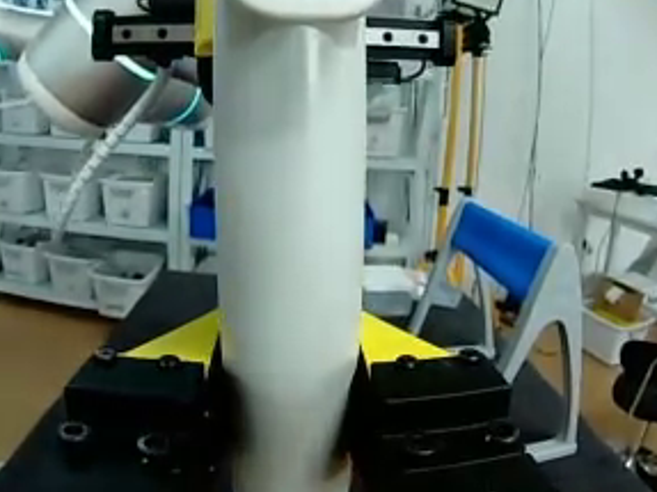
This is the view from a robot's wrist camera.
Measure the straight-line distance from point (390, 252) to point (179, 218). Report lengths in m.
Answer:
1.011 metres
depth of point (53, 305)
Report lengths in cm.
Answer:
239.4 centimetres
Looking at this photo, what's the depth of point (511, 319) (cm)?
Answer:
279.7 centimetres
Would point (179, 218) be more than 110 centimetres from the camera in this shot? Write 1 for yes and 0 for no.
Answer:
1
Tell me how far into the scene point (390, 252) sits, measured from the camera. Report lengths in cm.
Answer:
230.5 centimetres
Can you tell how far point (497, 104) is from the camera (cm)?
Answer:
269.4 centimetres
